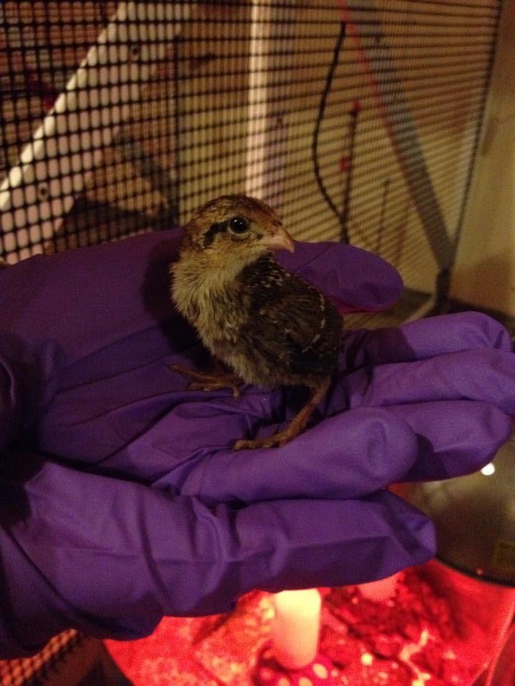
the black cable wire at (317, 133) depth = 35.8 in
